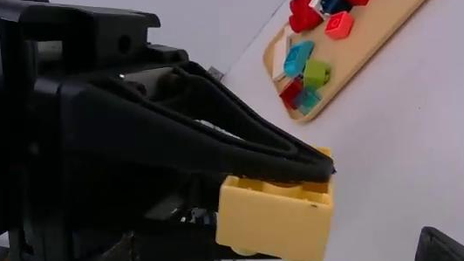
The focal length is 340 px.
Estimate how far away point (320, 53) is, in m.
0.531
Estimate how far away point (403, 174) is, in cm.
32.8
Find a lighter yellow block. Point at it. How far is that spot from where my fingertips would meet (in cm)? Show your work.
Where the fingertips would meet: pixel (278, 248), depth ~ 9.5 cm
Lighter yellow block: pixel (266, 218), depth ~ 9.5 cm
Ahead = object depth - fingertip depth = 9.5 - 9.5 = 0.0 cm
Right of the fingertips ~ -0.3 cm
Down from the fingertips ~ -0.8 cm
Straight-line distance = sqrt(ahead**2 + right**2 + down**2) = sqrt(0.0**2 + (-0.3)**2 + (-0.8)**2) = 0.9 cm
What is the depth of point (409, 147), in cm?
33.6
